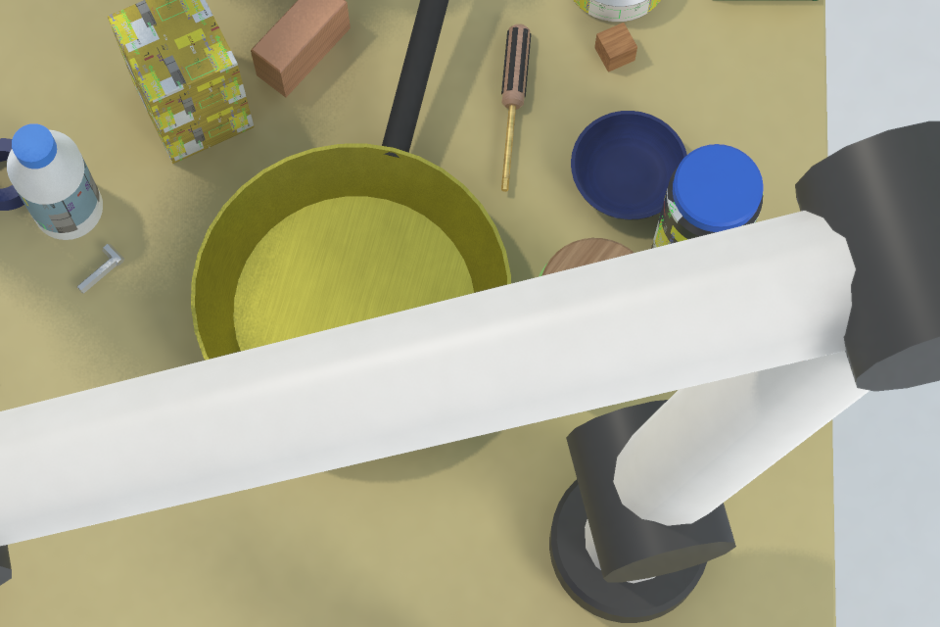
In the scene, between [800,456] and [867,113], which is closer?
[800,456]

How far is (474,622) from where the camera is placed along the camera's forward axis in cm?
132.9

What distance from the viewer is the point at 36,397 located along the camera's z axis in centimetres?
138.2

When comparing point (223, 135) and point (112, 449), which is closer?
point (112, 449)

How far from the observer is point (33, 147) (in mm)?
1312

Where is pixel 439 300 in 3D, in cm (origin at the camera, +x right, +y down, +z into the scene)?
(-2.4, -1.0, 140.3)

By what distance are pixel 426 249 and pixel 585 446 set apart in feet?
1.00

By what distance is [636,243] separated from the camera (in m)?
1.42

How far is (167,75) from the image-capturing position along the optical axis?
4.394 ft

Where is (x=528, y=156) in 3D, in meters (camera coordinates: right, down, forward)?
(0.046, -0.125, 1.446)

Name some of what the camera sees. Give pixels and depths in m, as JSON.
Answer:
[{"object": "bowl", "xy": [626, 164], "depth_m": 1.440}, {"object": "box", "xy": [182, 73], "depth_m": 1.340}]

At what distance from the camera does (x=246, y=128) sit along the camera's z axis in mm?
1448

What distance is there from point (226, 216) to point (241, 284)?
0.186 ft

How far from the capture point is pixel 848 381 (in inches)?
34.61

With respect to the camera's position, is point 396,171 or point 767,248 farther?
point 396,171

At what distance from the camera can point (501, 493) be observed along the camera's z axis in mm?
1360

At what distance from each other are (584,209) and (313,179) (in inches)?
8.37

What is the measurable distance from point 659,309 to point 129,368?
0.67 meters
